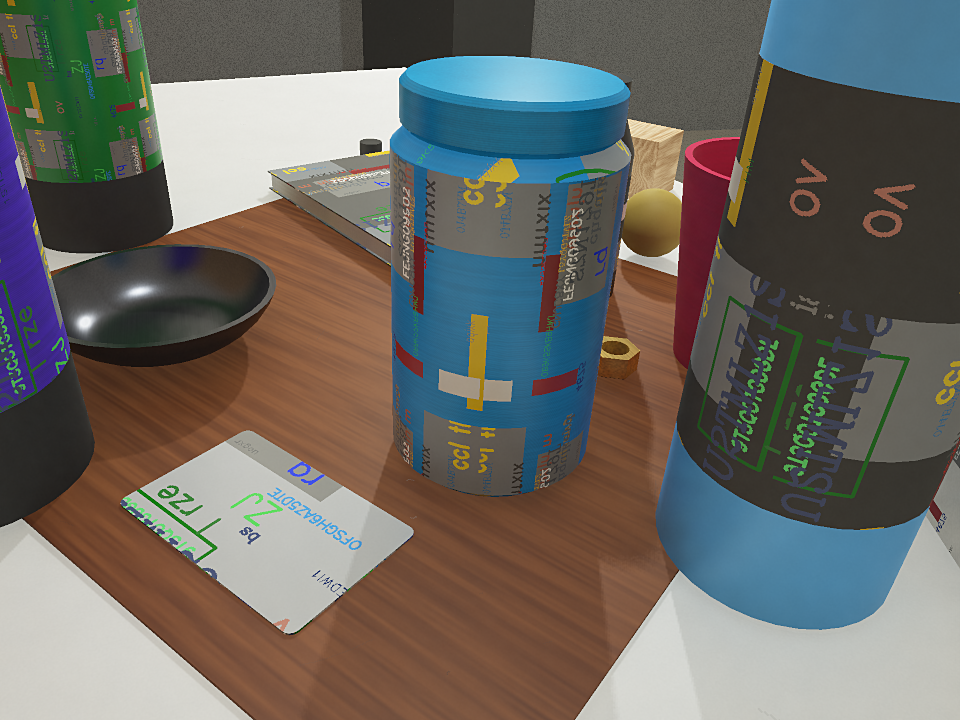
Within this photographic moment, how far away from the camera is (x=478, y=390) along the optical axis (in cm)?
23.8

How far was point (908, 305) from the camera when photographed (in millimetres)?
170

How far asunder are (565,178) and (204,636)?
16.1 cm

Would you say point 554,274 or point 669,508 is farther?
point 669,508

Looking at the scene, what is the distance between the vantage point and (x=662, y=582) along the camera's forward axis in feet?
0.780

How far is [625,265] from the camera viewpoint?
0.444 m

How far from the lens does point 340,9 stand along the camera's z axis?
3351 mm

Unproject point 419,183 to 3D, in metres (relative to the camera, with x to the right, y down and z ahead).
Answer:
(-0.017, -0.049, 0.214)

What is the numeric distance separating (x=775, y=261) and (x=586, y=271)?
0.058m

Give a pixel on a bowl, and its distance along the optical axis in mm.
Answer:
(161, 303), 368 mm

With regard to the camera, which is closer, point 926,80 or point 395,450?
point 926,80

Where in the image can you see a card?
(268, 528)

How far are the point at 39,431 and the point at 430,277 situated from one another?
13.6 cm

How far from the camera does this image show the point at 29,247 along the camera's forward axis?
9.00 inches

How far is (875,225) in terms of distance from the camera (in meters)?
0.164

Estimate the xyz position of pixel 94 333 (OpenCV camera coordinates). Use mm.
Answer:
(-171, -12, 339)

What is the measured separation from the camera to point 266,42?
333.4cm

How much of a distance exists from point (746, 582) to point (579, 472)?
75mm

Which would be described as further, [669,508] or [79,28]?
[79,28]
